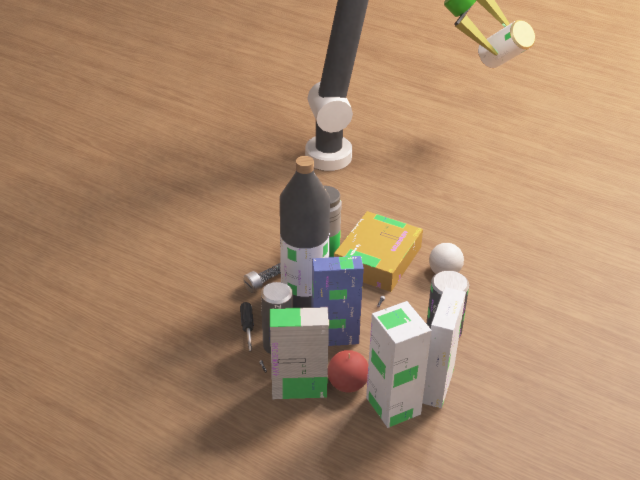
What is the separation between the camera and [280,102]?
2.296 metres

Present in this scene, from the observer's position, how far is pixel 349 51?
191.7 centimetres

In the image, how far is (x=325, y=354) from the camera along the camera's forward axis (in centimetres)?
150.6

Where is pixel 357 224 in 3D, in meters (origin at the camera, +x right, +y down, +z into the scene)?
(0.075, -0.031, 1.855)

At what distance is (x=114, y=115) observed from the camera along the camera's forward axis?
224.1 cm

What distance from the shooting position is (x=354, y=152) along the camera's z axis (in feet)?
7.002

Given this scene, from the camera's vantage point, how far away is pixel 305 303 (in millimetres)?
1718

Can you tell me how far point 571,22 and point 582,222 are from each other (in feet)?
3.024

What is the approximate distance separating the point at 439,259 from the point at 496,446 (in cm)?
40.4

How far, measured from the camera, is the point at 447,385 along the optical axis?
5.146ft

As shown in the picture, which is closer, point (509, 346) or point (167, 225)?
point (509, 346)

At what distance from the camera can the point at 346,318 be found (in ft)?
5.334

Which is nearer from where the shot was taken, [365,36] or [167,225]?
[167,225]

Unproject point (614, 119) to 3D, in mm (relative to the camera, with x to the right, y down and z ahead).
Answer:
(712, -291, 2256)

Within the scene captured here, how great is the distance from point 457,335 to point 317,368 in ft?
0.779

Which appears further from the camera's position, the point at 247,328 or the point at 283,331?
the point at 247,328

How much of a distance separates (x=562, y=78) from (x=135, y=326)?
4.339 ft

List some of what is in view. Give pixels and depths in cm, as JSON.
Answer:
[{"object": "ball", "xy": [446, 258], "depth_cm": 176.7}]
